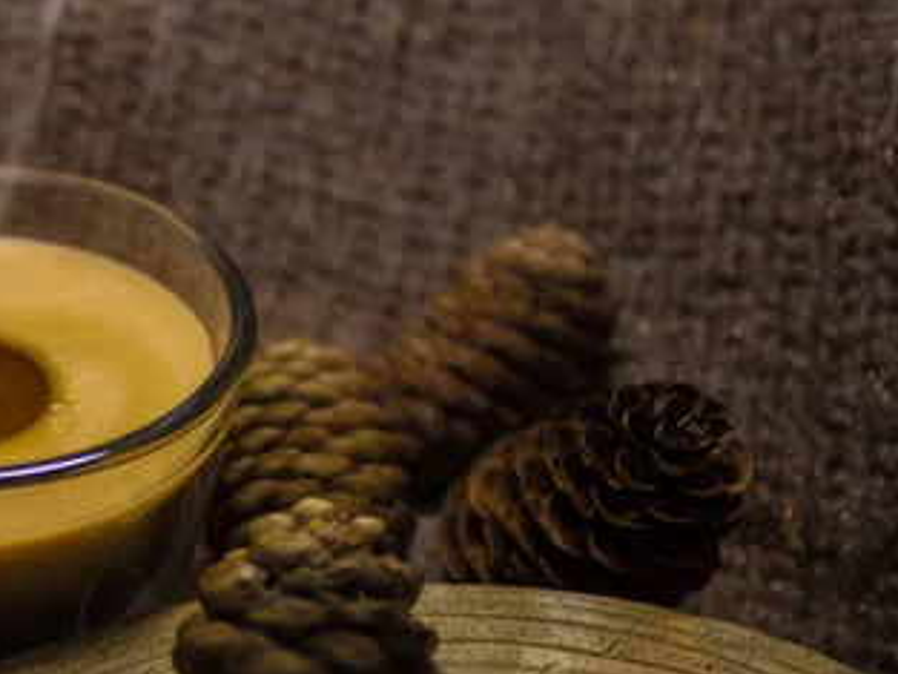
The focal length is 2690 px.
Tell me how wide the pine cone at <603, 500> is. Answer in a sentence.
Answer: It measures about 0.025 m.
Can you tell how far the pine cone at <603, 500> is from the camera? Tell me briefly.
Answer: Roughly 0.338 m.
